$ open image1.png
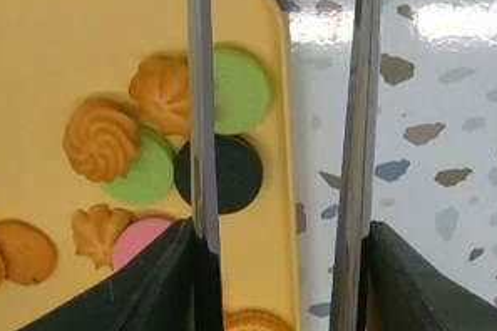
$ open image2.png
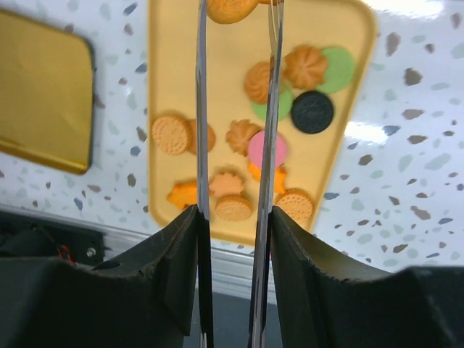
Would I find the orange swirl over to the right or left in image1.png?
Left
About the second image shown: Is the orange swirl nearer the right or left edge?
Right
